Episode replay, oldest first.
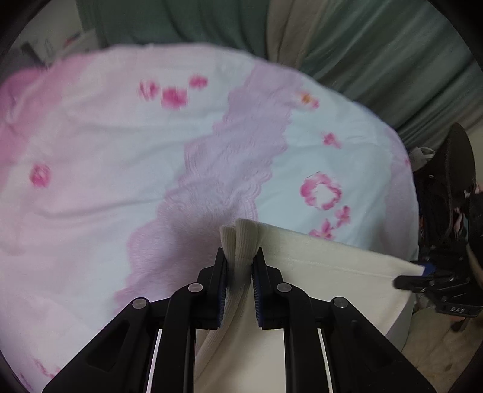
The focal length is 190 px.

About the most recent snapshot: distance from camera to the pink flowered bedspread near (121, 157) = 21.7 cm
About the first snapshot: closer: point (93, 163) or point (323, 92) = Point (93, 163)
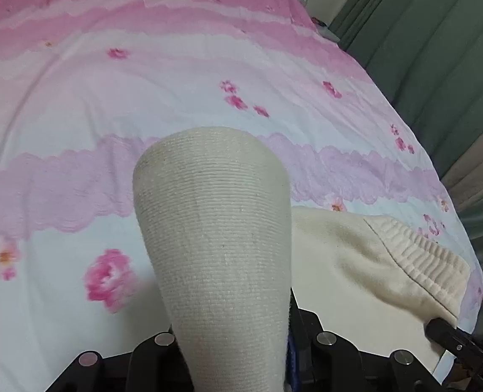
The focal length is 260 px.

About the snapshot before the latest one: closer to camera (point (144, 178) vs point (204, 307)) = Point (204, 307)
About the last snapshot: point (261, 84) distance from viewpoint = 55.0 cm
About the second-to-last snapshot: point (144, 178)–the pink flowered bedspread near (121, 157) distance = 5.3 cm
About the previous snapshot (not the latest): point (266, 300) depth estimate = 7.7 cm
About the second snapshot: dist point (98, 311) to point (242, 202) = 26.1 cm
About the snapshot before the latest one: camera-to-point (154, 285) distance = 19.6 cm
